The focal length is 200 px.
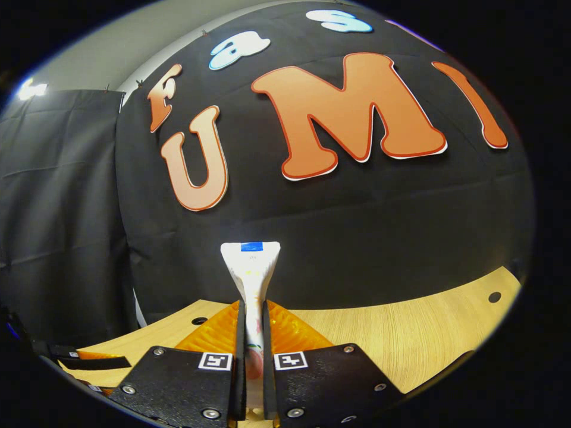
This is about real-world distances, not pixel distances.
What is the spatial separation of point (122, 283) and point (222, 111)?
2.681 ft

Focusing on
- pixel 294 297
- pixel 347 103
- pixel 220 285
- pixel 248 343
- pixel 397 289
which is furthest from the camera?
pixel 220 285

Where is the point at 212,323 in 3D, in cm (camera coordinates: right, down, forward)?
(-4.2, 7.8, 9.3)

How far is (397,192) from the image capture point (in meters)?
0.321

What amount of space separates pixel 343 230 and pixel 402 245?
0.141 metres

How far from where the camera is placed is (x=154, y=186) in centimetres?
58.2

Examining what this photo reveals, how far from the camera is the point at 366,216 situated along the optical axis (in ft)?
1.179

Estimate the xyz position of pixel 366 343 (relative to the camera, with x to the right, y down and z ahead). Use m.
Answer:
(0.189, 0.300, 0.279)

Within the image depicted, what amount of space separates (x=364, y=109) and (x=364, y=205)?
21.5cm

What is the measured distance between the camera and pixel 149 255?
0.590 m

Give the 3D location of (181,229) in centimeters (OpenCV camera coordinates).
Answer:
(-34.9, 5.8, 56.9)

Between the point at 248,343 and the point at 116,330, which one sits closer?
the point at 248,343

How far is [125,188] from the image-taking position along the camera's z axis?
1.892 feet

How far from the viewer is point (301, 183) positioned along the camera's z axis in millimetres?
392

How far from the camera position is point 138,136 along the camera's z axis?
564 millimetres

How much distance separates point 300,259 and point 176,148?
53.5 cm

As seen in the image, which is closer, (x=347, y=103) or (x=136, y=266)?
(x=347, y=103)

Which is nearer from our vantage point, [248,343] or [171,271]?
[248,343]

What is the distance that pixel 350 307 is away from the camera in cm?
43.0

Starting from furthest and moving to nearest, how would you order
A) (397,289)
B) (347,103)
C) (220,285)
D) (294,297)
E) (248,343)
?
(220,285), (294,297), (397,289), (347,103), (248,343)

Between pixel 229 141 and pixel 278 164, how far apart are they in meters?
0.150

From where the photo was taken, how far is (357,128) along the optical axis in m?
0.310

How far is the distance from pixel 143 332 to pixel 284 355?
0.623 m
